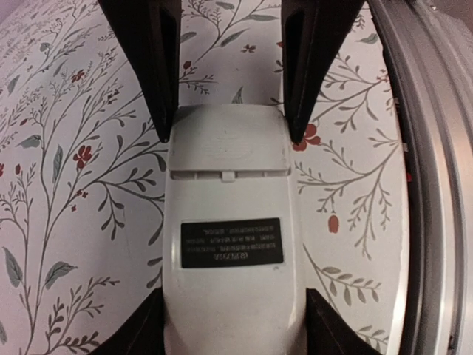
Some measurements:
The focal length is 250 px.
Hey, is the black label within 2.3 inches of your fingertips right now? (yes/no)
yes

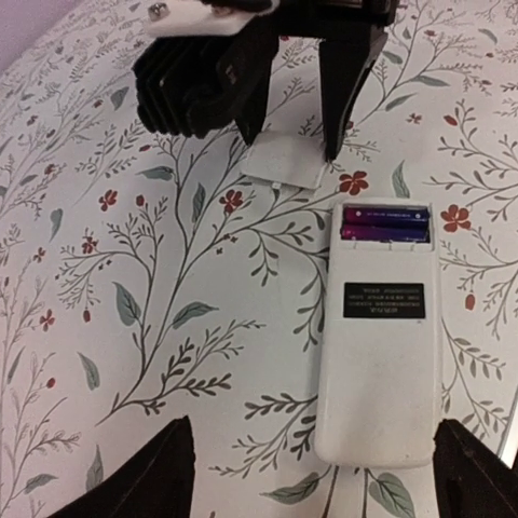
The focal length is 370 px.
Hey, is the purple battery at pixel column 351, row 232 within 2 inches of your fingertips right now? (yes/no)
no

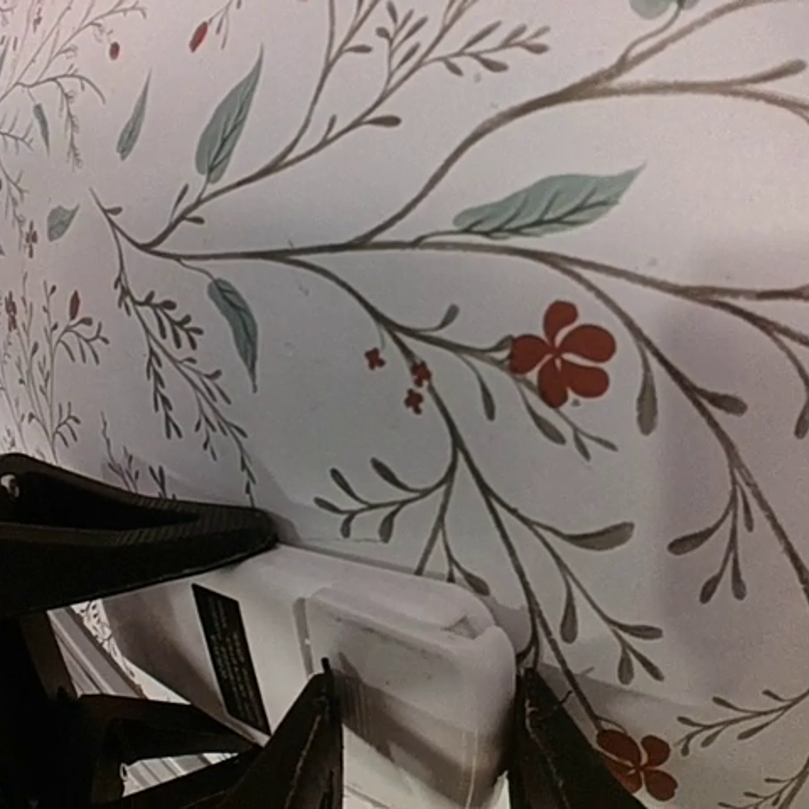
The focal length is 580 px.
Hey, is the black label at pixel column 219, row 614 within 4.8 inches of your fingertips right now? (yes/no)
yes

